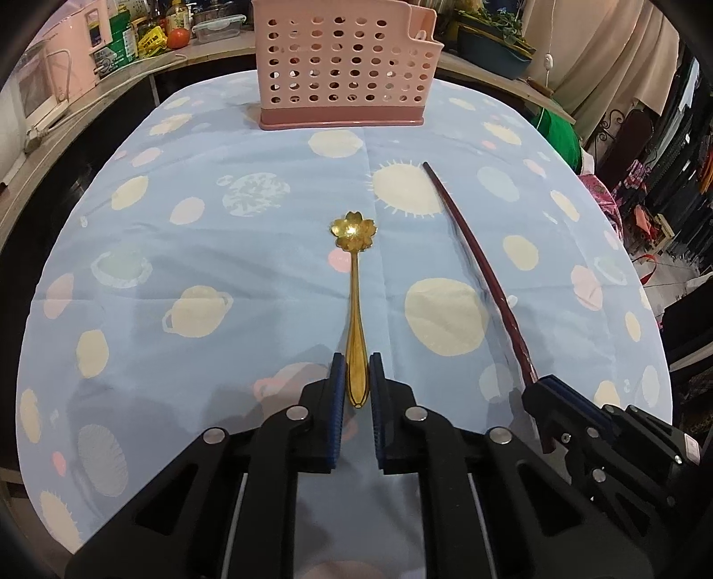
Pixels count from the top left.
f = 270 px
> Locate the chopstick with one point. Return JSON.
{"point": [481, 267]}
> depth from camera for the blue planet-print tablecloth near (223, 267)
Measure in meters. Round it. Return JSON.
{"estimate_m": 0.15}
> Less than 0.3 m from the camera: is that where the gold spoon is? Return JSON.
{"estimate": true}
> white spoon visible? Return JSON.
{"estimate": false}
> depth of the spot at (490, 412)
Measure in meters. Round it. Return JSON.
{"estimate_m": 0.13}
